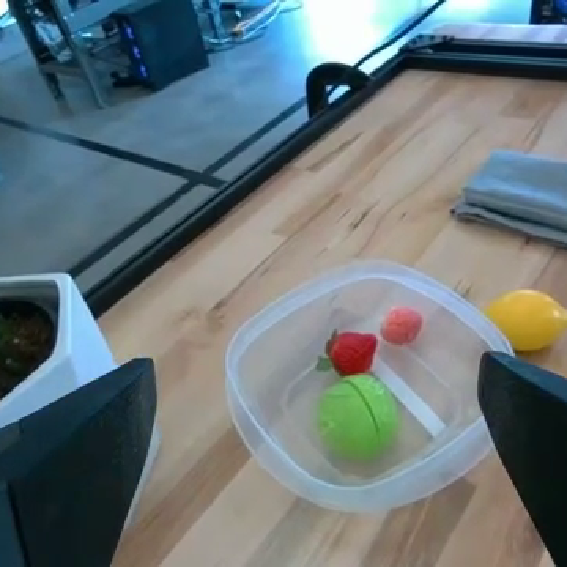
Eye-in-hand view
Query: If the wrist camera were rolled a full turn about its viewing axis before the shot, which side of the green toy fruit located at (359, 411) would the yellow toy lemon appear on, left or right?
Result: Right.
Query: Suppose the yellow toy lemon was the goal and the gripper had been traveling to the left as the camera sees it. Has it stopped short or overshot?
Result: Overshot.
